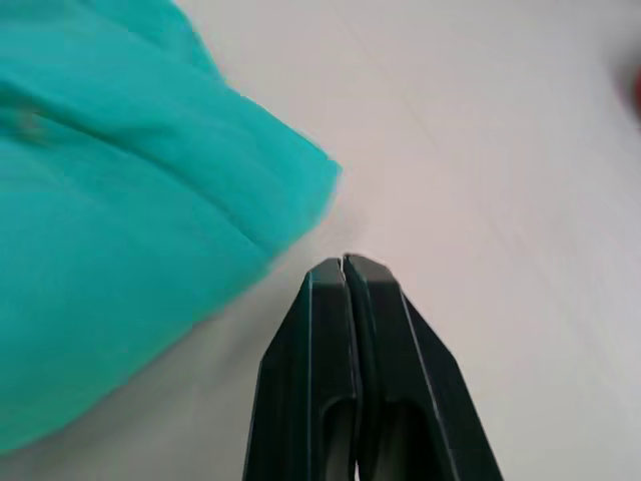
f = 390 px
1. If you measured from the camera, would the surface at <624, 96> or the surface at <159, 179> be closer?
the surface at <159, 179>
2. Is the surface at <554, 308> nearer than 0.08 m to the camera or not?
nope
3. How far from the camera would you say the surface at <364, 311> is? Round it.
0.07 m
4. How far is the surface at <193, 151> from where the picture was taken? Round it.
0.11 m
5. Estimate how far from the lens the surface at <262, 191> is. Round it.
0.11 m
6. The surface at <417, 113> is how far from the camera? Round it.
0.18 m
